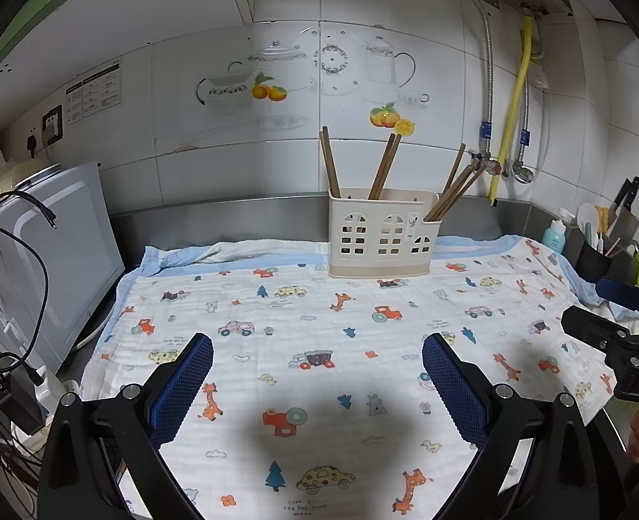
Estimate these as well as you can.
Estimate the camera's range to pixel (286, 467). 18.3 cm.
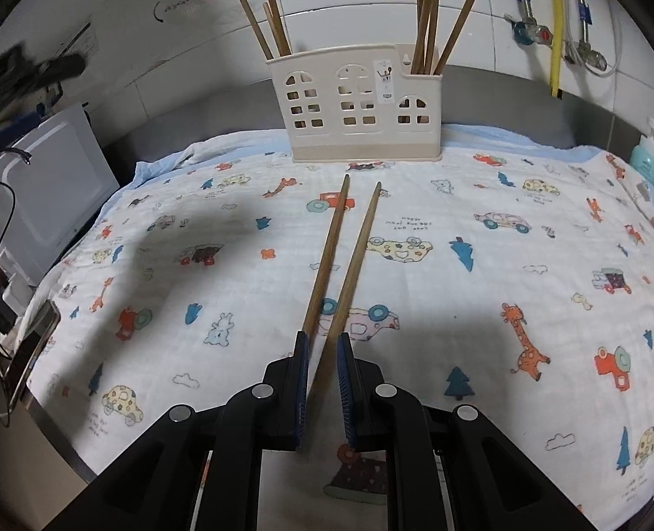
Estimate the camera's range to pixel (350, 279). 17.9 cm.
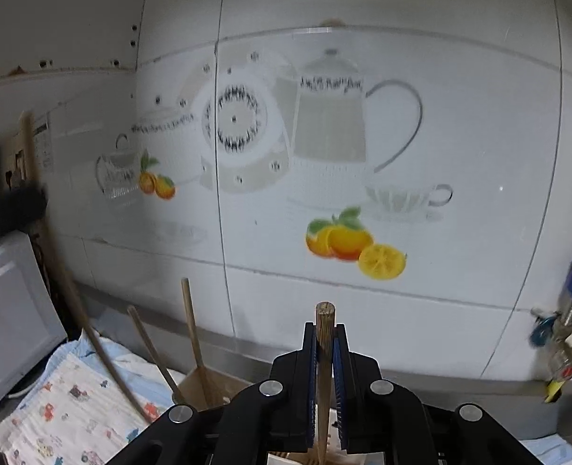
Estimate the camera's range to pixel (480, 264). 23.1 cm.
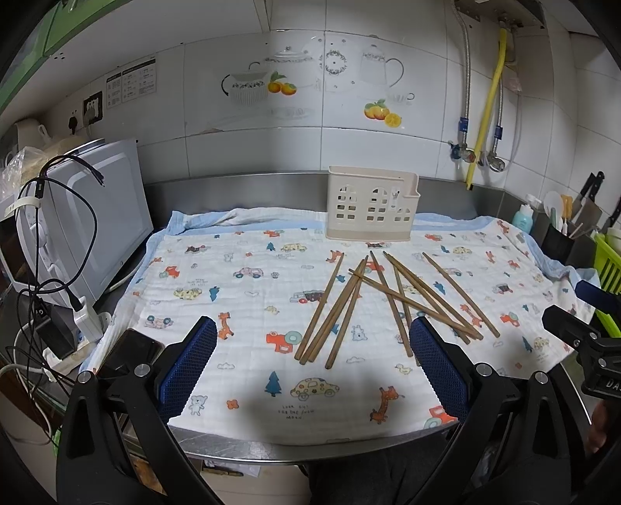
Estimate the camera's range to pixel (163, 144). 46.8 cm.
